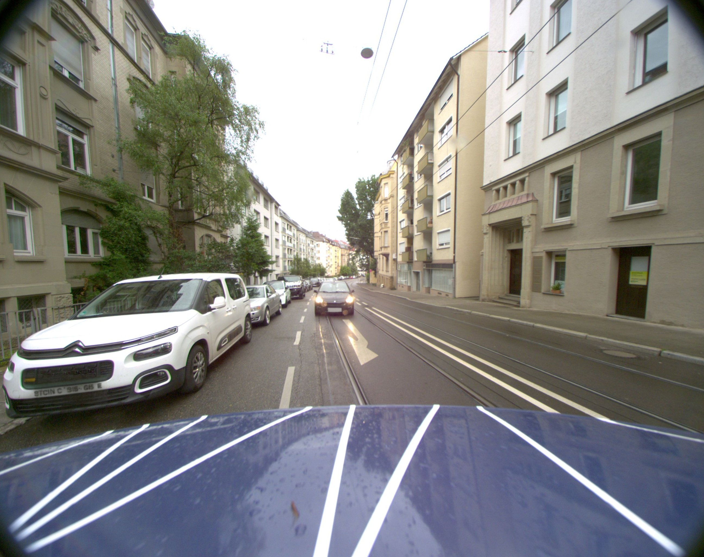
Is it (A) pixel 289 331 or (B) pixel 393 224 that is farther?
(B) pixel 393 224

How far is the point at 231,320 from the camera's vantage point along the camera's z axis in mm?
5246

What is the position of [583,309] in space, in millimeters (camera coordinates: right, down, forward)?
(8283, 1096, 8750)

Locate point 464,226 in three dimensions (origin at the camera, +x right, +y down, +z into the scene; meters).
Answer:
(7.74, -3.54, 16.90)

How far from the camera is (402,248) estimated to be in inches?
1169

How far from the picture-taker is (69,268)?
9406 mm

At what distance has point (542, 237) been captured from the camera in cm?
1037

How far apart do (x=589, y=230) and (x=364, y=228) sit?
152ft

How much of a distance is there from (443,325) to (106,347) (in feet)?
28.3

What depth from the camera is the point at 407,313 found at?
455 inches

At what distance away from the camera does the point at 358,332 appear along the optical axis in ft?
25.0

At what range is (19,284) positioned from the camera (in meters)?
6.79

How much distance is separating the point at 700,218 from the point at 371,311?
10.3 meters

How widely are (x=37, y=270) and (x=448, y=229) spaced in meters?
19.9

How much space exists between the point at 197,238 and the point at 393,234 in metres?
24.4

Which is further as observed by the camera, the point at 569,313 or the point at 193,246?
the point at 193,246

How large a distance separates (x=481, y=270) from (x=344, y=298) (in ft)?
28.4

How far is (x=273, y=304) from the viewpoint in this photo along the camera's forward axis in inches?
380

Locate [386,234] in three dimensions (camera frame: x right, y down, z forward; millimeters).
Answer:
(5133, -6426, 36171)

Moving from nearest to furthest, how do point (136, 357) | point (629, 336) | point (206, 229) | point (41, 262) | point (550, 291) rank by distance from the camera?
point (136, 357) → point (629, 336) → point (41, 262) → point (550, 291) → point (206, 229)

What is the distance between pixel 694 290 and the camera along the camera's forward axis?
6.17 meters

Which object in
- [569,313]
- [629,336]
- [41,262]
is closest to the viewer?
[629,336]
